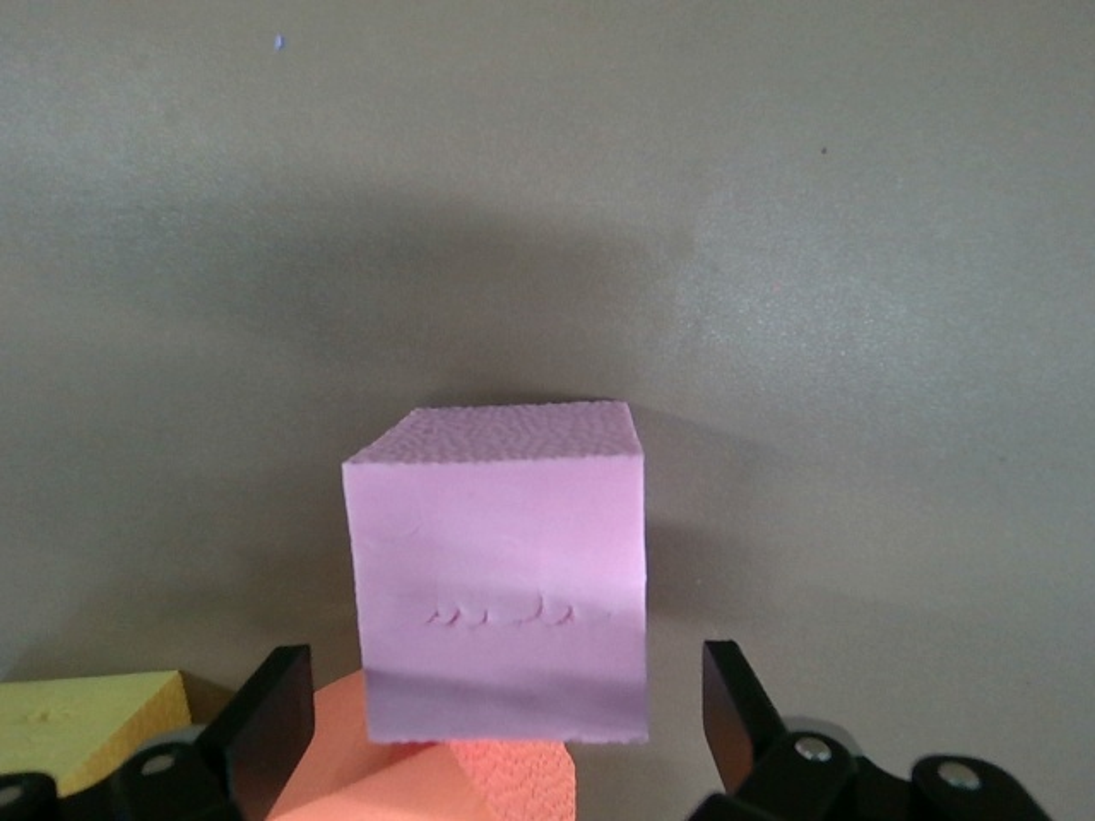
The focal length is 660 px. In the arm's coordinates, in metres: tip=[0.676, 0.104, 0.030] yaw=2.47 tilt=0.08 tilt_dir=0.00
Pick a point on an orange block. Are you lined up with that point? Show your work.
Orange block: at (430, 770)
Spot straight below the gripper: (508, 654)
Gap right in the picture ≈ -0.015 m
Gap up in the picture ≈ -0.015 m
Picture right, in the arm's axes = (cos(yaw), sin(yaw)) = (cos(2.47), sin(2.47)) = (-0.783, 0.622)
Picture up, in the arm's axes = (-sin(yaw), cos(yaw)) = (-0.622, -0.783)
Move = gap right × picture right + gap up × picture up = -0.015 × (-0.783, 0.622) + (-0.015) × (-0.622, -0.783) = (0.021, 0.002) m
Target = tip + move = (0.676, 0.104) + (0.021, 0.002) = (0.697, 0.106) m
Length of the move = √(0.021² + 0.002²) = 0.021 m
Lined up (within 0.02 m)? 0.021 ≥ 0.02, so no
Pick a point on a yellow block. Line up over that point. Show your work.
Yellow block: at (86, 719)
Spot straight below the gripper: (508, 654)
Gap right in the picture ≈ -0.125 m
Gap up in the picture ≈ -0.031 m
Picture right, in the arm's axes = (cos(yaw), sin(yaw)) = (cos(2.47), sin(2.47)) = (-0.783, 0.622)
Picture up, in the arm's axes = (-sin(yaw), cos(yaw)) = (-0.622, -0.783)
Move = gap right × picture right + gap up × picture up = -0.125 × (-0.783, 0.622) + (-0.031) × (-0.622, -0.783) = (0.117, -0.053) m
Target = tip + move = (0.676, 0.104) + (0.117, -0.053) = (0.793, 0.051) m
Length of the move = √(0.117² + (-0.053)²) = 0.128 m
Lined up before moving (within 0.02 m)? 0.128 ≥ 0.02, so no
